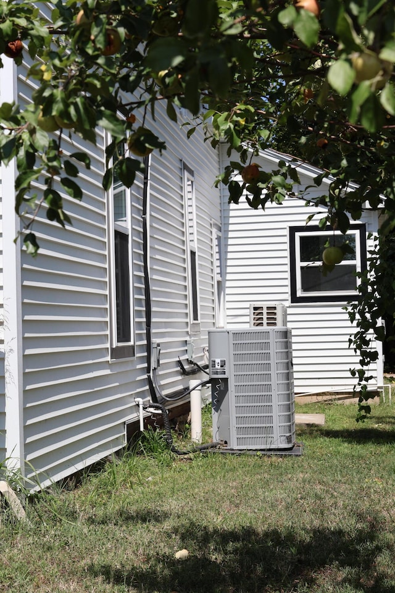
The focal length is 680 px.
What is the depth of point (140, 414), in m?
7.105
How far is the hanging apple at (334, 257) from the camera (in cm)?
234.0
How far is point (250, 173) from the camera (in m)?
2.613
